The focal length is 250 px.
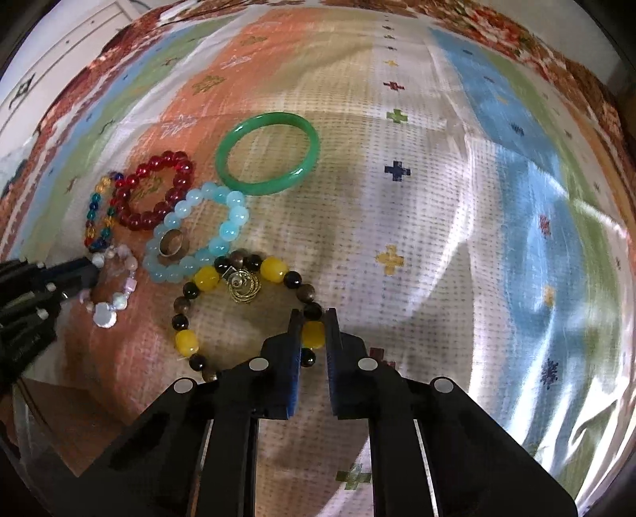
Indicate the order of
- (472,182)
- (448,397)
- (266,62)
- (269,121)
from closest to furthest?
(448,397)
(472,182)
(269,121)
(266,62)

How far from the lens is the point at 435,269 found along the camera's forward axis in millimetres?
121

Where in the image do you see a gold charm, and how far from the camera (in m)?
(242, 288), 0.123 m

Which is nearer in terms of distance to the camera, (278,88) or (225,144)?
(225,144)

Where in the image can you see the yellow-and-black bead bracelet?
(207, 278)

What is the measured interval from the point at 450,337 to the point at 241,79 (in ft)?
0.91

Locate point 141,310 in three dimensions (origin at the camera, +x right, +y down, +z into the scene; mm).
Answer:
(-106, 30, 118)

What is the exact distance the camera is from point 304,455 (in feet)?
0.29

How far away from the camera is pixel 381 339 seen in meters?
0.11

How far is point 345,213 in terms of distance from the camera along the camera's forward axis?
133mm

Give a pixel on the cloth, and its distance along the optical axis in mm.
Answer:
(437, 198), 133 mm

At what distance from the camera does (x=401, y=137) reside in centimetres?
14.9

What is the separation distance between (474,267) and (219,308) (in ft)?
0.47

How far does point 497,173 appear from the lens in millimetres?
137

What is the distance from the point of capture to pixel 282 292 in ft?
0.40

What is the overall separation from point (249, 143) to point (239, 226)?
0.07 m

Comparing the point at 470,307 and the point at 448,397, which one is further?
the point at 470,307

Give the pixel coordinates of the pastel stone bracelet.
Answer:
(107, 313)

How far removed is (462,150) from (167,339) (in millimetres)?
230

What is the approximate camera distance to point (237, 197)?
0.14m

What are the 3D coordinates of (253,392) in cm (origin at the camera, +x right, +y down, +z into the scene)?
(-1.9, 4.0, 6.5)
